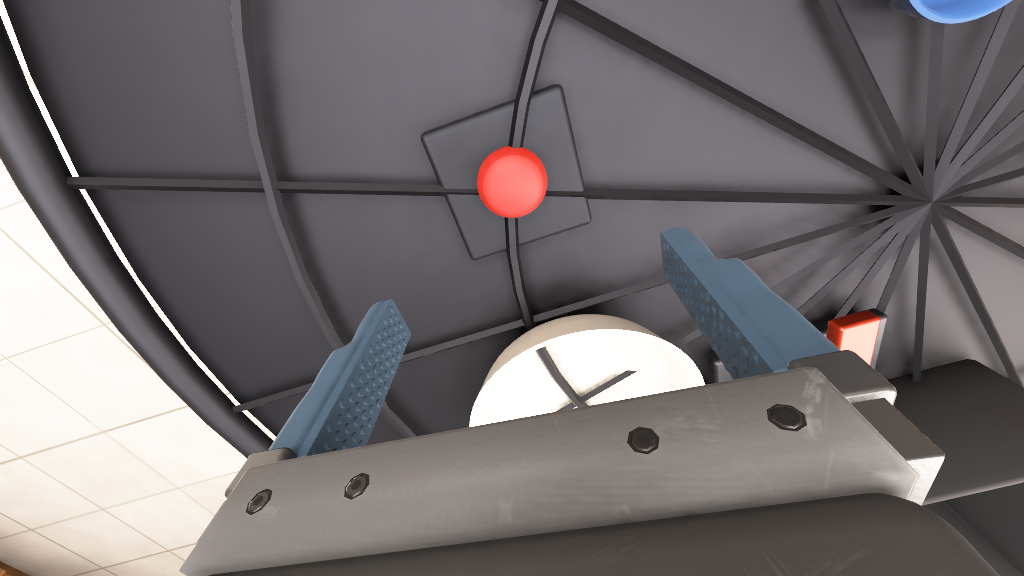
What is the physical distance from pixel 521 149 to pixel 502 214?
45mm

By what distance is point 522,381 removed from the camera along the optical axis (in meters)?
0.36

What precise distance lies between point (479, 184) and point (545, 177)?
0.05 metres

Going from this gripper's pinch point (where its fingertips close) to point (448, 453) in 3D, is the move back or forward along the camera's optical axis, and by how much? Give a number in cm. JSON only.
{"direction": "back", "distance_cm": 8.8}

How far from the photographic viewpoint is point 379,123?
254 mm

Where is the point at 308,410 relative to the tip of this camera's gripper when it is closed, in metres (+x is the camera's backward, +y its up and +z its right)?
(0.046, -0.036, -0.065)

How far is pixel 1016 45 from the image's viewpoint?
10.06 inches

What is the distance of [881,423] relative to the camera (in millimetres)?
63

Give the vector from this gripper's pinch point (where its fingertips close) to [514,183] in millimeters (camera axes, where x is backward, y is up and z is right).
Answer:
(-96, 70, -3)

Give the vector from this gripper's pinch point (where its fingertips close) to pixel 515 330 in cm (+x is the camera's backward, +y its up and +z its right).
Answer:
(-19.2, -4.0, -0.2)

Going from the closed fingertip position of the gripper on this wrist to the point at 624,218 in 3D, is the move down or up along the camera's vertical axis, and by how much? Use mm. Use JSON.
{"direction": "up", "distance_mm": 56}

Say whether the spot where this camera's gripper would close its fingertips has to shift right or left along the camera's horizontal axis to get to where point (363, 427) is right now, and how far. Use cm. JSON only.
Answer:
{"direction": "left", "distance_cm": 5.3}

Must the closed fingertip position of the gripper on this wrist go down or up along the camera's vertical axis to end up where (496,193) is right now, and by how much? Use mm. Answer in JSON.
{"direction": "up", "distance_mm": 64}

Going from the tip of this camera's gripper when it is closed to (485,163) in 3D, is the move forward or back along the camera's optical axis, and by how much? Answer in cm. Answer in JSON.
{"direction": "forward", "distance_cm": 9.8}

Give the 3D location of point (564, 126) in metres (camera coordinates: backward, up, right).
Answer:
(-0.249, 0.108, 0.035)

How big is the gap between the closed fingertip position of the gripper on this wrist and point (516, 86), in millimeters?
164

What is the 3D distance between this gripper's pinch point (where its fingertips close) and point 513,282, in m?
0.15

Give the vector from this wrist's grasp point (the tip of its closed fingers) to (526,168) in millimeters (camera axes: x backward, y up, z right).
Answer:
(-92, 79, 5)

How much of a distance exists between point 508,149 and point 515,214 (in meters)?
0.04

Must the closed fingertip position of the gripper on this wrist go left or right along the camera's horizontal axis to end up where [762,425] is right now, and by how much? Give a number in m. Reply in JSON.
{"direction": "right", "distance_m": 0.032}
